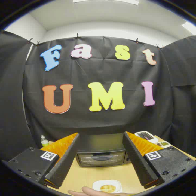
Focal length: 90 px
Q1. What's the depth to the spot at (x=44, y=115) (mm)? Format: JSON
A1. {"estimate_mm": 734}

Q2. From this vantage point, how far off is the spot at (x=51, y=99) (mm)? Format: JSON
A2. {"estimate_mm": 767}

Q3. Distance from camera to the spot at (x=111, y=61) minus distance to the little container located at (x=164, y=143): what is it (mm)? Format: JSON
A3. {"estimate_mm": 340}

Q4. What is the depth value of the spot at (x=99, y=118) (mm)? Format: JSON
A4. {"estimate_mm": 780}

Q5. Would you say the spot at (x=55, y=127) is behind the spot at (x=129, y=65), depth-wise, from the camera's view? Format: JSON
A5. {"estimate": false}

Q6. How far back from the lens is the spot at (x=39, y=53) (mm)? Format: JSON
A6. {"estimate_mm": 801}

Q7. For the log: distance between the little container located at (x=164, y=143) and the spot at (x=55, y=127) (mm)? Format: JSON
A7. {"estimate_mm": 1037}

